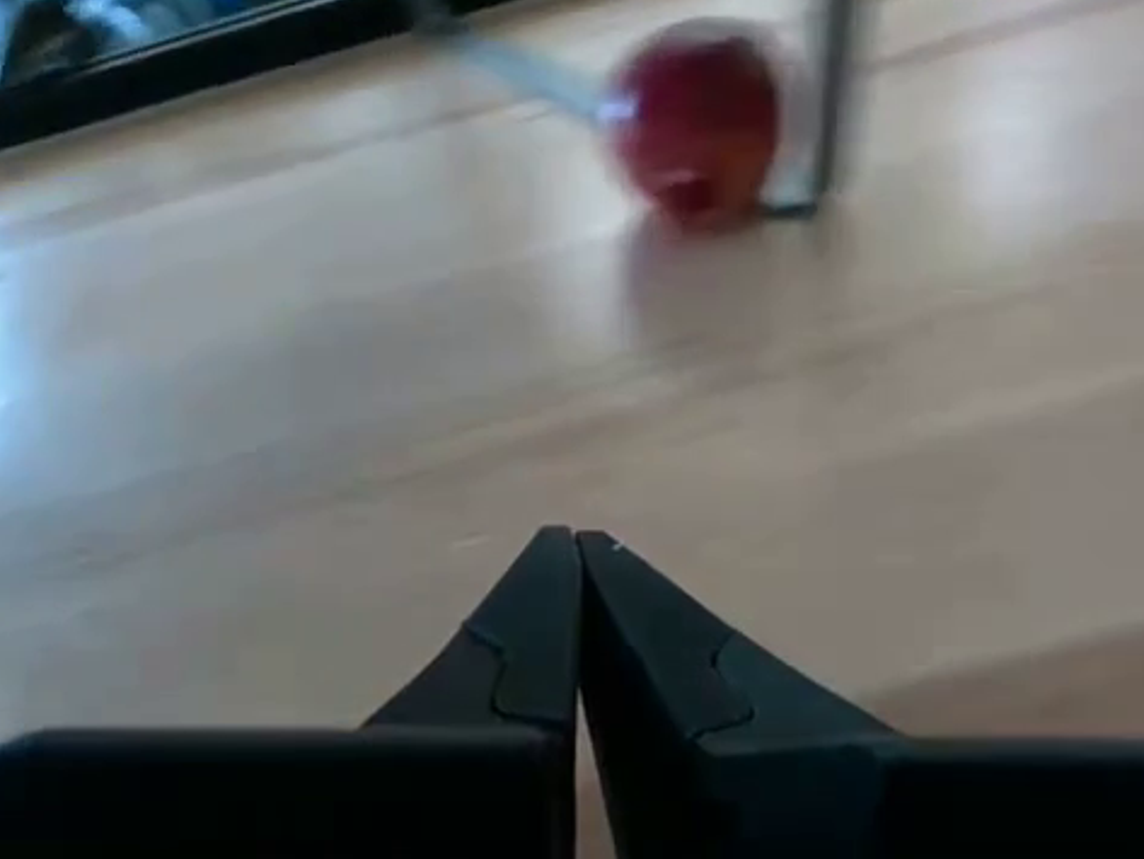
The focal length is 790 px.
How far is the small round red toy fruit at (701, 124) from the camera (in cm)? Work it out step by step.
Actual size ≈ 4.2 cm
Endpoints: (605, 124), (780, 124)
Size in pixels = 780 − 605 = 175 px
Depth = focal length × actual size / size in pixels = 790 × 4.2 / 175 = 19.0 cm
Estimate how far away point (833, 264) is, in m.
0.19
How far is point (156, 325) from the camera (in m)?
0.23
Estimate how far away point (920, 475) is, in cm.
14.7
